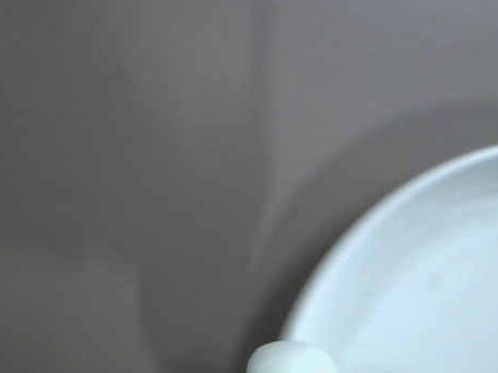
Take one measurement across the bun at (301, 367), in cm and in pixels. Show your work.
True size ≈ 2.7 cm
Opposite edges: (247, 367), (335, 367)
Size in pixels = 335 − 247 = 88 px
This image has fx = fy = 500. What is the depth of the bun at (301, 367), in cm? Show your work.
Depth = focal length × true size / size in pixels = 500 × 2.7 / 88 = 15.3 cm
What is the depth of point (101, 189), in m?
0.191
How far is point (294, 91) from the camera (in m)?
0.200
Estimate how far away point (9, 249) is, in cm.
18.7
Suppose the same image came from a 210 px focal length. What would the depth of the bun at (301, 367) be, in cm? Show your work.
Depth = focal length × true size / size in pixels = 210 × 2.7 / 88 = 6.4 cm
